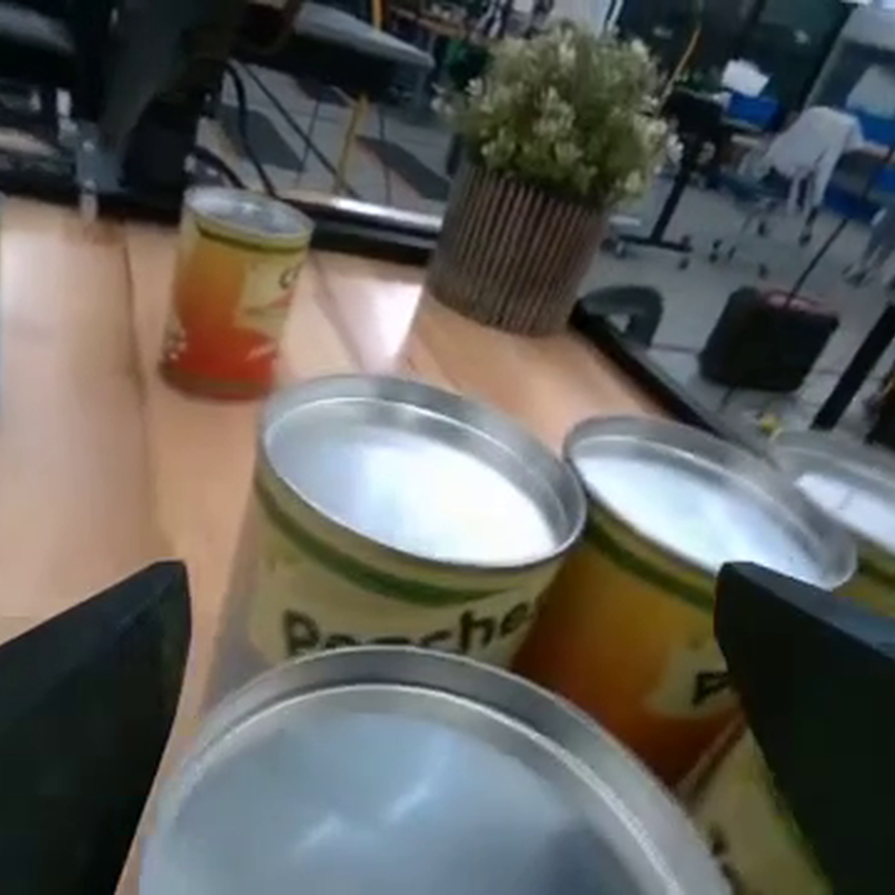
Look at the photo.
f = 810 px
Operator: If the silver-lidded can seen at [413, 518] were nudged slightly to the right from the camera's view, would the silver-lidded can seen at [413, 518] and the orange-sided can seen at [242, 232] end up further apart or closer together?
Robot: further apart
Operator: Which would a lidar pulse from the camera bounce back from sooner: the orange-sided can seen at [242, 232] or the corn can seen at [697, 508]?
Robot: the corn can
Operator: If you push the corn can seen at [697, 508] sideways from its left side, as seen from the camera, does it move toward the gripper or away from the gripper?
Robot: away from the gripper
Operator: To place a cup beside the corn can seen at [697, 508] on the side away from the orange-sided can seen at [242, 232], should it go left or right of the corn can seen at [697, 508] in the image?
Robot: right
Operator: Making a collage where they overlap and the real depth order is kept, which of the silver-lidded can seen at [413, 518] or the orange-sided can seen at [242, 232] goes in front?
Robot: the silver-lidded can
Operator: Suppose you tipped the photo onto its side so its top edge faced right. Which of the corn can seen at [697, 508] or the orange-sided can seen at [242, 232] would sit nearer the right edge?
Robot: the orange-sided can
